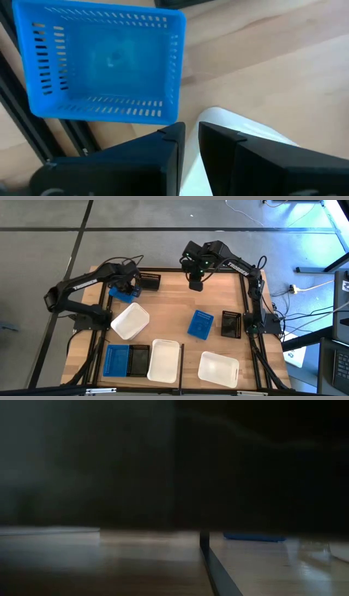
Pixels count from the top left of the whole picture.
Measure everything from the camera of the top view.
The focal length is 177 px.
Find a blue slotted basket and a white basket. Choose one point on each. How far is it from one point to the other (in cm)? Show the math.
Blue slotted basket: at (104, 62), depth: about 22.3 cm
White basket: at (224, 118), depth: about 23.7 cm
Difference across the image: about 17.2 cm
Depth difference = 23.7 - 22.3 = 1.4 cm
Straight-line distance = sqrt(difference across the image^2 + depth difference^2) = sqrt(17.2^2 + 1.4^2) = 17.3 cm
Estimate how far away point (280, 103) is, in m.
0.250
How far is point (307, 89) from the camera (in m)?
0.245
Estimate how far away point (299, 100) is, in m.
0.249
